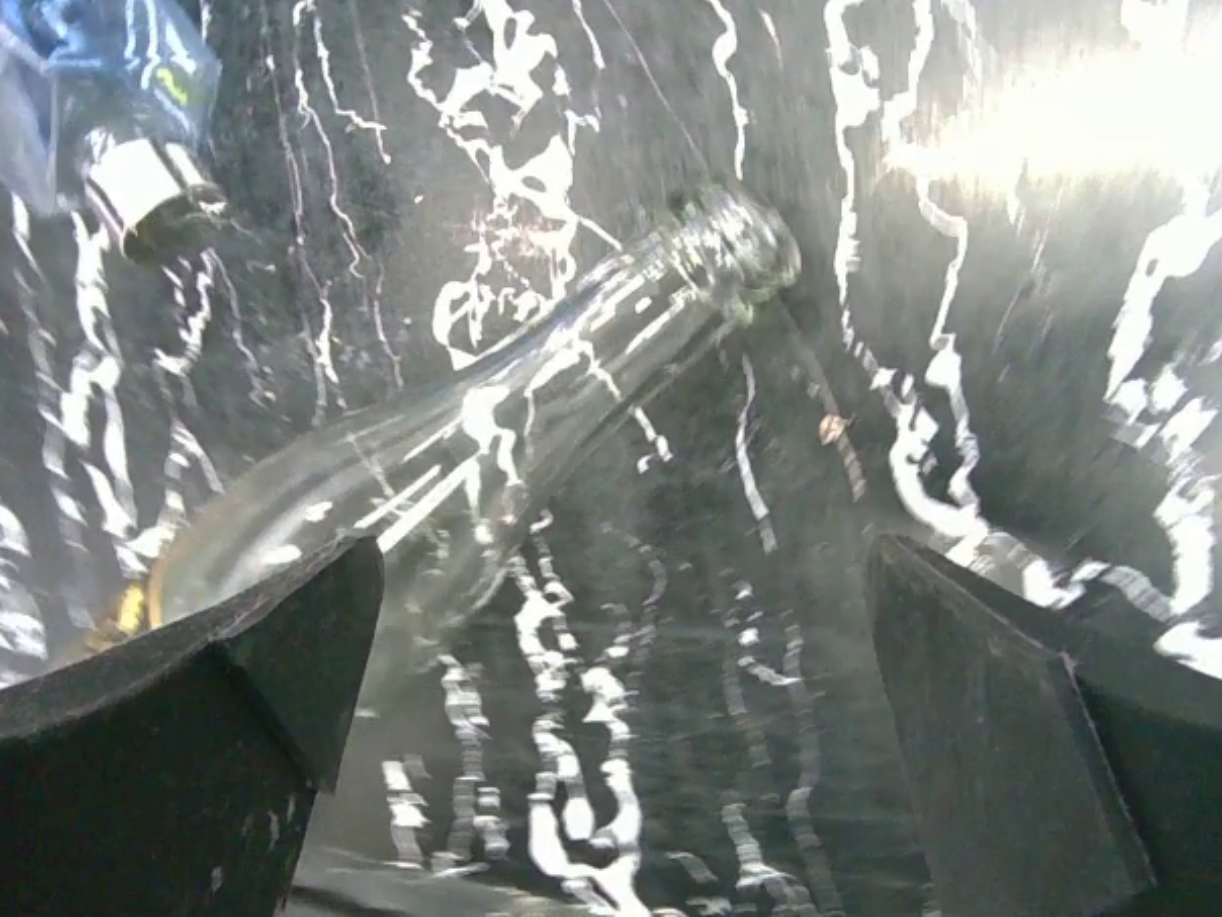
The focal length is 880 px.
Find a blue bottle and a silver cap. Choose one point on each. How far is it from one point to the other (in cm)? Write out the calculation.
Blue bottle: pixel (67, 88), depth ≈ 26.8 cm
Silver cap: pixel (146, 177), depth ≈ 25.2 cm
Offset in the image plane ≈ 4.7 cm
Depth offset = 26.8 - 25.2 = 1.6 cm
Distance = sqrt(offset in the image plane^2 + depth offset^2) = sqrt(4.7^2 + 1.6^2) = 5.0 cm
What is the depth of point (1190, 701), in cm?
7.4
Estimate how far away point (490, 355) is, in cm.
27.3
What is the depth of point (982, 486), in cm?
21.5
